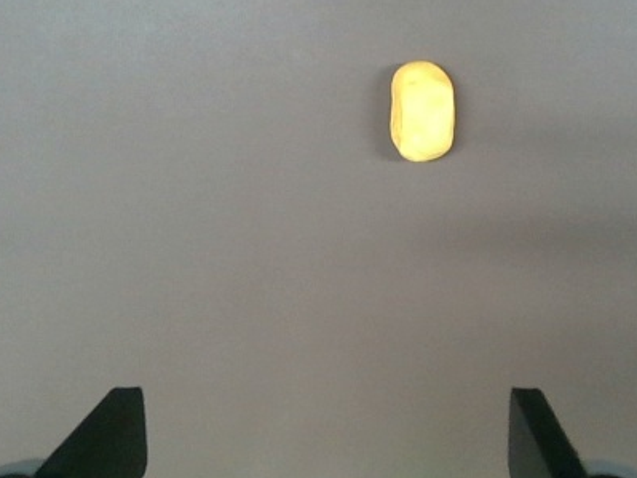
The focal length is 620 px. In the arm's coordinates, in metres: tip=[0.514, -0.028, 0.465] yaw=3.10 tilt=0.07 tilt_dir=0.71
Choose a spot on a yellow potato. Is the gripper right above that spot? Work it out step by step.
Yellow potato: at (420, 85)
Where the gripper would land: (380, 195)
Gap right in the picture ≈ 0.040 m
Gap up in the picture ≈ 0.105 m
Picture right, in the arm's axes = (cos(yaw), sin(yaw)) = (cos(3.10), sin(3.10)) = (-0.999, 0.042)
Picture up, in the arm's axes = (-sin(yaw), cos(yaw)) = (-0.042, -0.999)
Move = gap right * picture right + gap up * picture up = 0.040 * (-0.999, 0.042) + 0.105 * (-0.042, -0.999) = (-0.044, -0.103) m
Target = tip + move = (0.514, -0.028) + (-0.044, -0.103) = (0.470, -0.131) m
Length of the move = sqrt((-0.044)^2 + (-0.103)^2) = 0.112 m
Lined up (within 0.02 m)? 0.112 >= 0.02, so no
